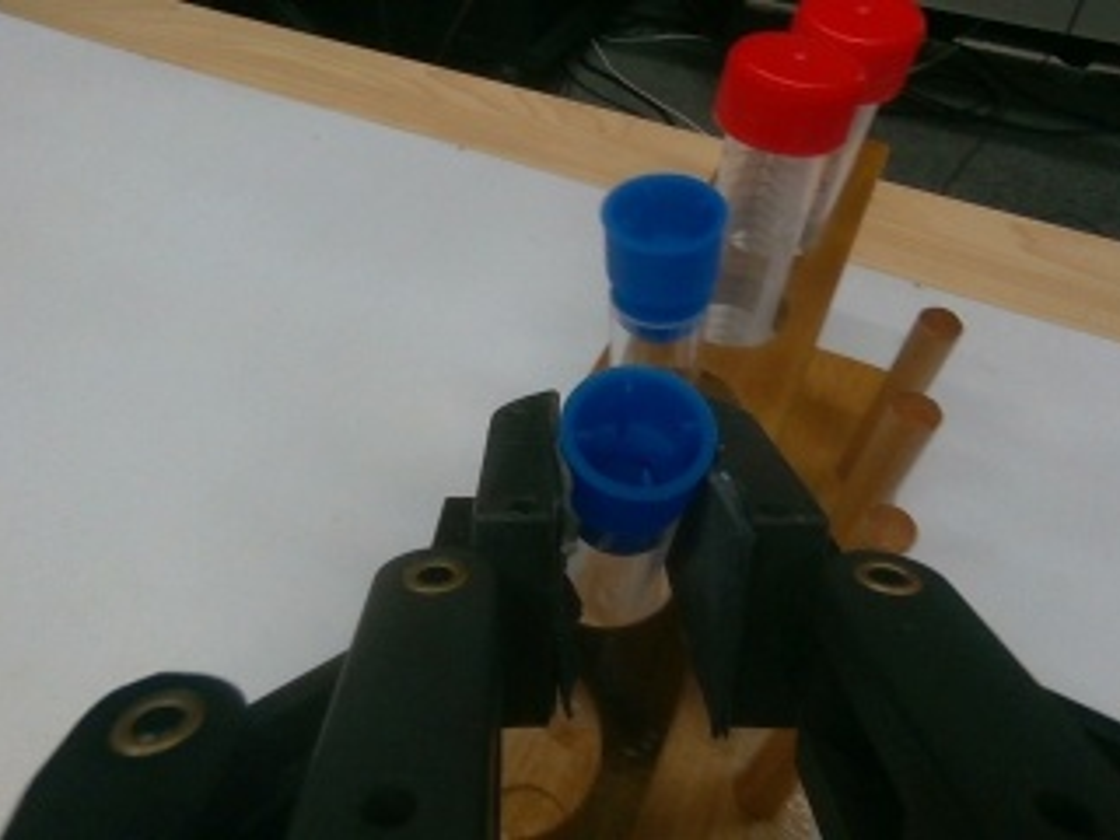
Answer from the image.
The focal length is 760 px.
Query: Depth estimate for the blue cap @ [638, 439], please. Reply in plain English.
Result: Around 9.4 cm.
Query: How much is the width of the blue cap @ [638, 439]? Reply in plain English.
Result: 1.7 cm or so.
